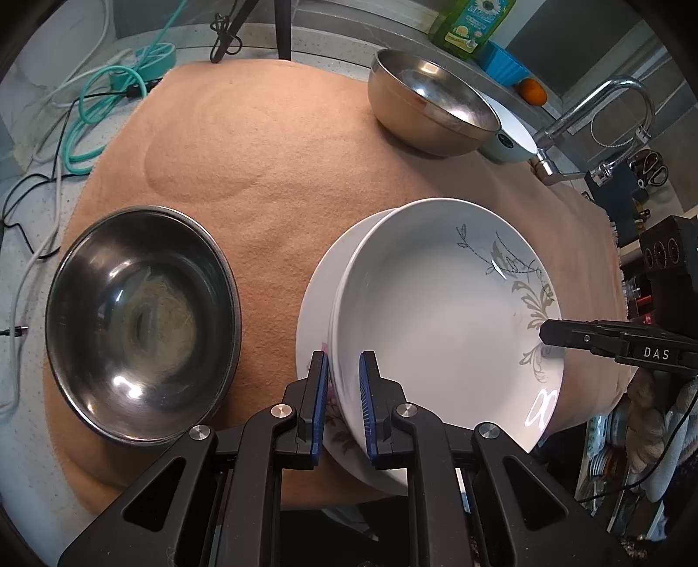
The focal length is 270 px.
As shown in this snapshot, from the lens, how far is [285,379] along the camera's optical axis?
0.494ft

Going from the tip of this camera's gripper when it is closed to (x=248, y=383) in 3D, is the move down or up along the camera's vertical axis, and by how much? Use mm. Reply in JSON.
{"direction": "down", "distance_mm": 21}

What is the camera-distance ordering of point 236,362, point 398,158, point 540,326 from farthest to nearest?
point 398,158
point 540,326
point 236,362

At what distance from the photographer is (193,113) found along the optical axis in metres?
0.181

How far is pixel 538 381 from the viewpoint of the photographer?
0.152 m

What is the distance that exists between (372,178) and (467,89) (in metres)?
0.186

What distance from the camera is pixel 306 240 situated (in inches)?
7.02

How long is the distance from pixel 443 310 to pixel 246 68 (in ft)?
1.091

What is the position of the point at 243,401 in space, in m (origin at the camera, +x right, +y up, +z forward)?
(-0.060, -0.066, 0.140)

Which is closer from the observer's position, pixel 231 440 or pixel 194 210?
pixel 231 440

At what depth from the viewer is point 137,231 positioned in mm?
100

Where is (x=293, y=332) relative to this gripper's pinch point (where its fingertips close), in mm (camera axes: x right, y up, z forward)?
(-31, 9, 29)

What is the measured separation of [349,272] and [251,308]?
70 millimetres

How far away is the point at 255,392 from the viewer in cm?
14.4

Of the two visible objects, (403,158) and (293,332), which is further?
(403,158)

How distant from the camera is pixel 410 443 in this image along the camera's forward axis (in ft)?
0.218

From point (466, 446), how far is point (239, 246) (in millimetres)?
163

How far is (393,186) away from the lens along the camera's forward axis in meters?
0.216

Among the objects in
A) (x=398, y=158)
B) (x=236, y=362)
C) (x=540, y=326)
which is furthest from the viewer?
(x=398, y=158)

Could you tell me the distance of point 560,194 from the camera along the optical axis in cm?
35.4

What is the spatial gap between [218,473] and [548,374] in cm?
21.1

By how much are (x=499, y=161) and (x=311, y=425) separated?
373 mm

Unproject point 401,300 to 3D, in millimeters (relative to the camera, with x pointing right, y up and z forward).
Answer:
(34, -7, 155)

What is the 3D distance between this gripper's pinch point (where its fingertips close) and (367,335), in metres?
0.019

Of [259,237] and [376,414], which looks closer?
[376,414]

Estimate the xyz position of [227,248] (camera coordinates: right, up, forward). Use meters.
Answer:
(-0.076, 0.026, 0.161)

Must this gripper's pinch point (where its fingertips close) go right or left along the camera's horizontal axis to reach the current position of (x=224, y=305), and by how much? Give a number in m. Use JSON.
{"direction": "left", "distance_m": 0.052}
